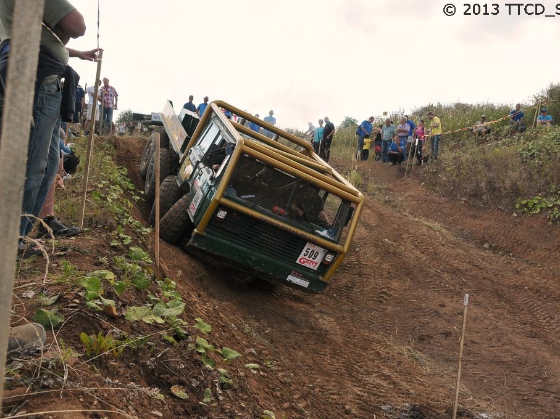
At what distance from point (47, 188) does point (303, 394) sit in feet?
8.55

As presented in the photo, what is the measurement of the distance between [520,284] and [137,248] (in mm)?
7554

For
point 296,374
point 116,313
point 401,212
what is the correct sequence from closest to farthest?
point 116,313
point 296,374
point 401,212

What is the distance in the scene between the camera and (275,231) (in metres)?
6.50

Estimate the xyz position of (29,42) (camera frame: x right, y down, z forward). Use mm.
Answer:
(-470, -314, 991)

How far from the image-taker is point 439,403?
4940mm

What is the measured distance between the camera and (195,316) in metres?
4.50

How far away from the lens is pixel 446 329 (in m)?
7.39

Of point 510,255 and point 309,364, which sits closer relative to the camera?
point 309,364

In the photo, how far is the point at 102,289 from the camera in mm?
3463

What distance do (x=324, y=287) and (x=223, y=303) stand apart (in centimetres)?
142

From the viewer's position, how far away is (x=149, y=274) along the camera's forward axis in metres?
4.62

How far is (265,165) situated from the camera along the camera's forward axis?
6.52 metres

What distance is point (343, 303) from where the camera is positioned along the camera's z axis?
7.99 meters

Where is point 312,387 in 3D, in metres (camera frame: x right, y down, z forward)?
(0.29, 1.58, 4.67)

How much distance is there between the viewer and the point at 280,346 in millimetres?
5539

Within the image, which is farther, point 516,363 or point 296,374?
point 516,363

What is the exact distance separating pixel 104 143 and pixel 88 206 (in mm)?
4780

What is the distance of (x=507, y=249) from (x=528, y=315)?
12.1 ft

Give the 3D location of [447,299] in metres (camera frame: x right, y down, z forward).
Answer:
(2.74, 1.47, 8.65)

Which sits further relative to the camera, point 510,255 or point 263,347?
point 510,255

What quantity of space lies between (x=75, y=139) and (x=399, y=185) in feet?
34.1

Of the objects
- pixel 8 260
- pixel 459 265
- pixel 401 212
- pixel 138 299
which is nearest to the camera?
pixel 8 260
